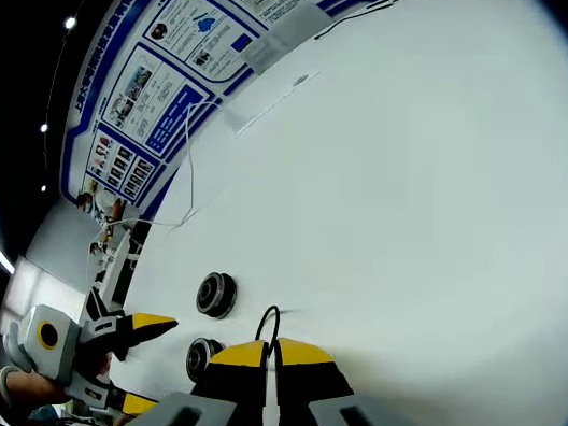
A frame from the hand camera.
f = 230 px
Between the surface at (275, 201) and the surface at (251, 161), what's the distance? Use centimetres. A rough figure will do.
about 14 cm

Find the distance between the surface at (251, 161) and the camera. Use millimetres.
about 346 mm

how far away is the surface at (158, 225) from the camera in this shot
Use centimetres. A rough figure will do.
about 64 cm

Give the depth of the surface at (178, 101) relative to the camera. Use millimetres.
about 2004 mm

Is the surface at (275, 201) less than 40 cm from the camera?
yep

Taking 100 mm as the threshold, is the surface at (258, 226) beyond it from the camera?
yep

